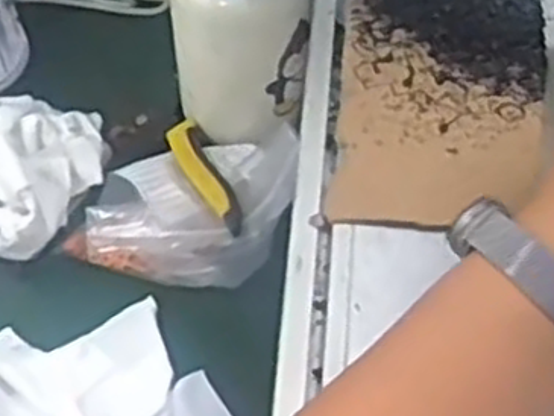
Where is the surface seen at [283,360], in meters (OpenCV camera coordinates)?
(0.003, 0.060, 0.399)

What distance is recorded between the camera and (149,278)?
58.1 cm

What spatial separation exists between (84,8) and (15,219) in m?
0.206

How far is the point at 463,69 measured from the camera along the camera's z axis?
472mm

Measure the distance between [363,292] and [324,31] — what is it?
159 mm

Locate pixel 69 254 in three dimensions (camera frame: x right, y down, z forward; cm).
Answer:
(-11.7, 2.6, 60.1)

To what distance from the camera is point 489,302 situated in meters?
0.294

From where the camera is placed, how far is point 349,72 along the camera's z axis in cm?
47.8

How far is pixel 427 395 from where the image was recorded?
0.989 feet

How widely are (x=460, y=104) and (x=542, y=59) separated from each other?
5.2 cm

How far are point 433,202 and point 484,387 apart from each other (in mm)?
143

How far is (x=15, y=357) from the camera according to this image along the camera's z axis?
553mm

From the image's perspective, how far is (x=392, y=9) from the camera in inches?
19.52

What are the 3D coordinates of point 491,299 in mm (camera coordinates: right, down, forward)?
(64, 28, 294)

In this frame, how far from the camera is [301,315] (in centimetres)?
40.6

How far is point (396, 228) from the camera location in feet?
1.390

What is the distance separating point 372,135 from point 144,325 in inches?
7.56
